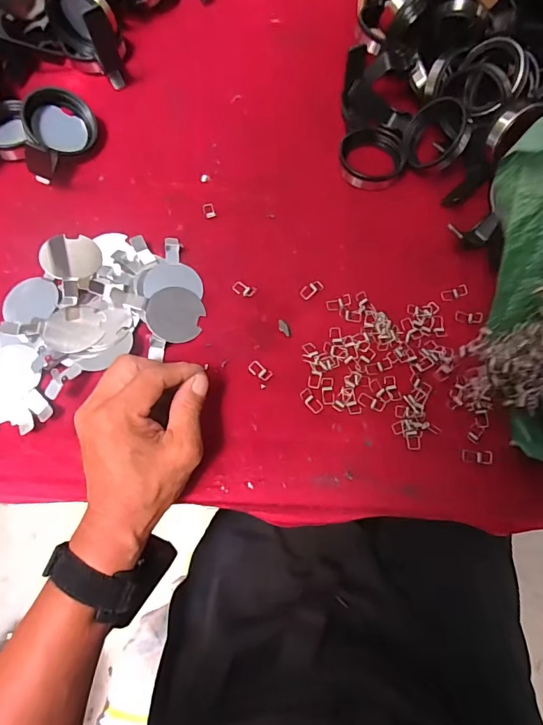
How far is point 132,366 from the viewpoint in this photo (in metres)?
0.341

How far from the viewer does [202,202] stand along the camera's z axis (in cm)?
46.9

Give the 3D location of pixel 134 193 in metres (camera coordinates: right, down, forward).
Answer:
(-0.149, -0.184, 0.471)

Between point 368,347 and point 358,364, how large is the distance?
0.064 ft

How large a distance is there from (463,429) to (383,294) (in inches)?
5.88

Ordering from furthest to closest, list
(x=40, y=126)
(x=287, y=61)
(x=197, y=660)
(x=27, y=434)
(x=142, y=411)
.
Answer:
(x=287, y=61), (x=40, y=126), (x=197, y=660), (x=27, y=434), (x=142, y=411)

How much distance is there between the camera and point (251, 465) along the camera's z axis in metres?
0.381

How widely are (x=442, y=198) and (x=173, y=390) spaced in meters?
0.353

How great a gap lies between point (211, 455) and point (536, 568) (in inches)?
42.06

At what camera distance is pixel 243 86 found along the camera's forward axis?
52.7cm

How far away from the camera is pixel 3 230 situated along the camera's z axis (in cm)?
45.5

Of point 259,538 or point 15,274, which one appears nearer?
point 15,274

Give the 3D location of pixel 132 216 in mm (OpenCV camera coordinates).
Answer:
(-148, -156, 463)

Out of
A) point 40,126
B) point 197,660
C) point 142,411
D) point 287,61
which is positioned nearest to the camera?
point 142,411

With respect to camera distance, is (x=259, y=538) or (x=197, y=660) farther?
(x=259, y=538)

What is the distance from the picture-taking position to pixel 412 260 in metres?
0.449

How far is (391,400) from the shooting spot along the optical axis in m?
0.398

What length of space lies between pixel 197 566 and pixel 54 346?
31.5 cm

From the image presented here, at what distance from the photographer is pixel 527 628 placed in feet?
3.439

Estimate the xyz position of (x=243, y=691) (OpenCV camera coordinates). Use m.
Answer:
(-0.024, 0.283, 0.374)

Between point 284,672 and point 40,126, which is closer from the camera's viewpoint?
point 284,672

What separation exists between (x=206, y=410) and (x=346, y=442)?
0.423ft

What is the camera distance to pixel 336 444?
0.387m
